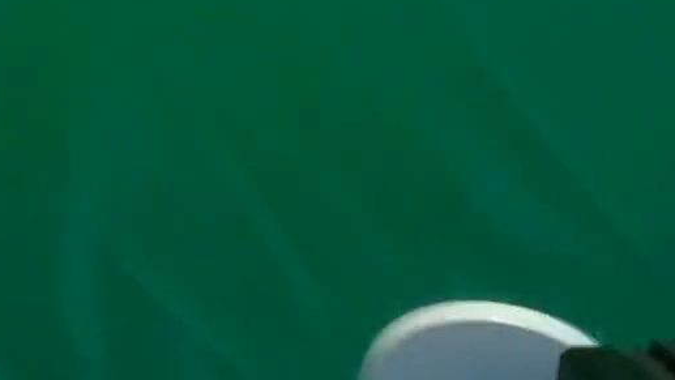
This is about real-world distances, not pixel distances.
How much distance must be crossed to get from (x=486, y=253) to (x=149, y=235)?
214 mm

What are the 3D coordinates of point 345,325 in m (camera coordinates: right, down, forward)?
(0.005, 0.087, 0.768)

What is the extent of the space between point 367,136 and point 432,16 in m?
0.08

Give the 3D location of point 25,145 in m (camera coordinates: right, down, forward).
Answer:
(-0.184, -0.026, 0.683)

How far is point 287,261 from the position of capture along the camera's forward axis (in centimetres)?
74.6

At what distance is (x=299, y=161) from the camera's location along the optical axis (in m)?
0.72

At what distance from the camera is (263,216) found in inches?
28.82

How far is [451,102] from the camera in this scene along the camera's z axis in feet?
2.38

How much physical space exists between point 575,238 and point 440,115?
125 millimetres

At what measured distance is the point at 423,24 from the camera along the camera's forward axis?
702mm

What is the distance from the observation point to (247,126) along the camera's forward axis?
0.71 meters

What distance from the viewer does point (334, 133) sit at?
2.363 ft

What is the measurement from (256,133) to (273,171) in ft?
0.09

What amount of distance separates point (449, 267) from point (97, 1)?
28.0 centimetres

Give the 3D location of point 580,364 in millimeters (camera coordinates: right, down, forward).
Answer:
(22, 16, 113)

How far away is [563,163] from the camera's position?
2.470ft

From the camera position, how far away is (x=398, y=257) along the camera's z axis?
75.7 cm
